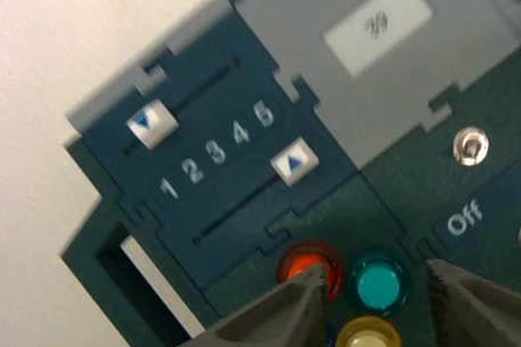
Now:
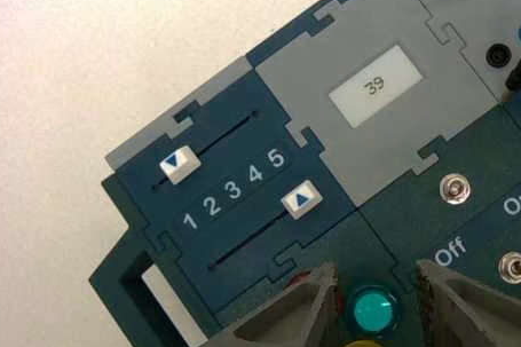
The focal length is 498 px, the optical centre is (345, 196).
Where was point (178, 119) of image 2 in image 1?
[147, 70]
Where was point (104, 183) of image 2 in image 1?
[69, 148]
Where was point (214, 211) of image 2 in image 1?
[196, 177]
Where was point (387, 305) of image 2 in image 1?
[394, 278]
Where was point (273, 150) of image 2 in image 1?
[260, 105]
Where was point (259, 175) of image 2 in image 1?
[245, 135]
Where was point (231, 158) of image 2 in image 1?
[212, 115]
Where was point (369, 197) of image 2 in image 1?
[372, 158]
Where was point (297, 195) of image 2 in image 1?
[288, 157]
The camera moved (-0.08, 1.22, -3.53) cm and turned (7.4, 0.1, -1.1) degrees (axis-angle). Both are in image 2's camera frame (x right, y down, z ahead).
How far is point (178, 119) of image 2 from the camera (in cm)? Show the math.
Same point in image 1: (147, 70)
Lens distortion: small
Without the rotation = (147, 70) rotated by (-7.4, -0.1, 1.1) degrees = (153, 133)
Parallax in x = 153 − 178 = -25 px
Pixels from centre = 153 − 345 = -192 px
Depth = (focal length × move right − pixels from centre × move ahead) / parallax = (498 × (-0.08) − (-192) × (-3.53)) / (-25) = (-39.84 − 677.76) / (-25) = -717.6 / (-25) = 28.7 cm
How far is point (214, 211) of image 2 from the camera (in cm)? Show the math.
Same point in image 1: (196, 177)
Lens distortion: small
Without the rotation = (196, 177) rotated by (-7.4, -0.1, 1.1) degrees = (194, 239)
Parallax in y = 239 − 211 = 28 px
Pixels from centre = 239 − 196 = 43 px
Depth = (focal length × move down − pixels from centre × move ahead) / parallax = (498 × 1.22 − 43 × (-3.53)) / 28 = (607.56 − (-151.79)) / 28 = 759.35 / 28 = 27.1 cm
